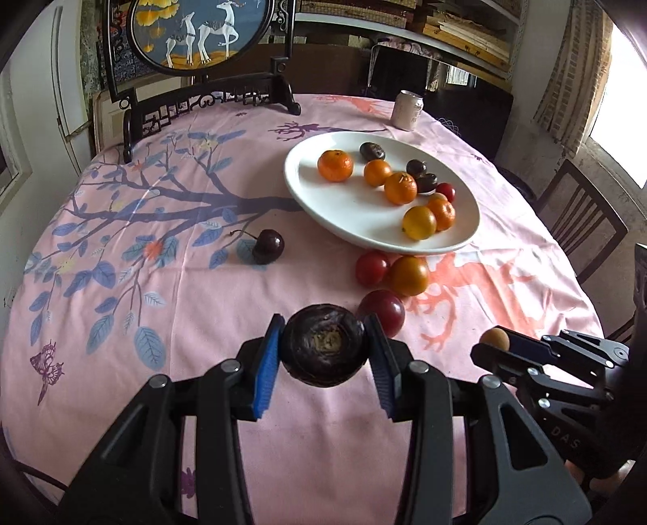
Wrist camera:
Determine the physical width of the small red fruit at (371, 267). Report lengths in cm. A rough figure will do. 3 cm
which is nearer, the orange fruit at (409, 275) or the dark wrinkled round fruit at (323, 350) the dark wrinkled round fruit
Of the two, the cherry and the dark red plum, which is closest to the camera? the dark red plum
